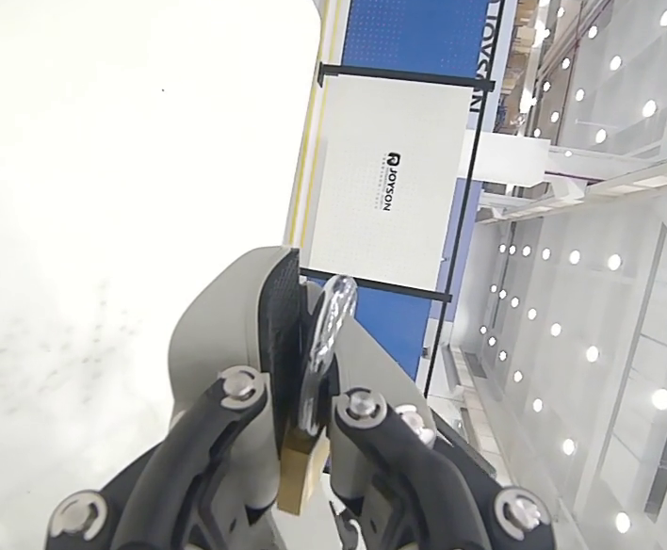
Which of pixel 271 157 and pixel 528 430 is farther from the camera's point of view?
pixel 528 430

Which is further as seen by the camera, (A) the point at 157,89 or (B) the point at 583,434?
(B) the point at 583,434

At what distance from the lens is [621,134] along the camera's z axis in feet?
17.957

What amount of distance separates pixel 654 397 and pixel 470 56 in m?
4.239

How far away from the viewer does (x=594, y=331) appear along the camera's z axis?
5861 millimetres

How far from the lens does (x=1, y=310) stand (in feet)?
0.761

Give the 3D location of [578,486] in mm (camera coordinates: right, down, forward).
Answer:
(3051, 2624, 5509)

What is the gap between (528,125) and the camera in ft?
22.968

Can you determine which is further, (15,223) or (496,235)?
(496,235)

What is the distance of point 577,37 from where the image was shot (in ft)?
21.079

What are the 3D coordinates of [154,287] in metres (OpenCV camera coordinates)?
(-0.154, 0.011, 0.379)

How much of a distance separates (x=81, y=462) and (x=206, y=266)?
0.219m

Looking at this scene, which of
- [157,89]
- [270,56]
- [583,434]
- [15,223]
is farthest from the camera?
[583,434]

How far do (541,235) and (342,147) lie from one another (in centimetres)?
535.0

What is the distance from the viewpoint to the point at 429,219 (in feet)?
9.589

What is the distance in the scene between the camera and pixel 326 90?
297.5 cm

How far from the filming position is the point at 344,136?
116.87 inches

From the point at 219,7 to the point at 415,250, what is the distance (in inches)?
104.92

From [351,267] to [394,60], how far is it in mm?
1331

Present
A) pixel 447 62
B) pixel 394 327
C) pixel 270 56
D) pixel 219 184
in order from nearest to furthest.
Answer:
1. pixel 219 184
2. pixel 270 56
3. pixel 447 62
4. pixel 394 327

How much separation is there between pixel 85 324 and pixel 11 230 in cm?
9.4

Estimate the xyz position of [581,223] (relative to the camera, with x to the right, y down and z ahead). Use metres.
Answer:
(3.519, -0.726, 6.496)

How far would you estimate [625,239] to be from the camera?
5.619 meters
